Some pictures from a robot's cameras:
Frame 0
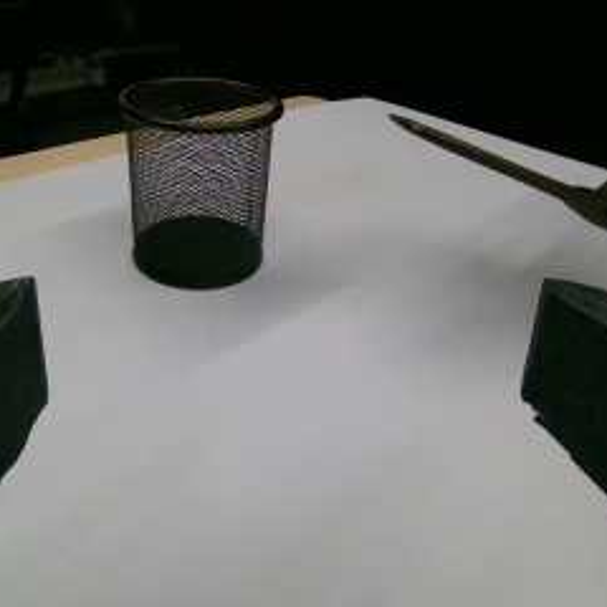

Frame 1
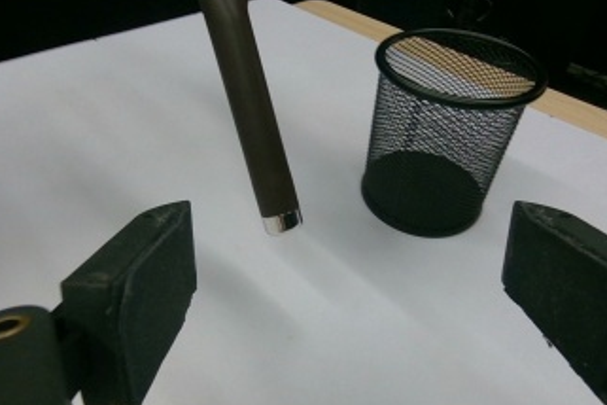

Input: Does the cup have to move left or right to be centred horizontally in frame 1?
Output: Left
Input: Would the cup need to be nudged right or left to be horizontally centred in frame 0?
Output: Right
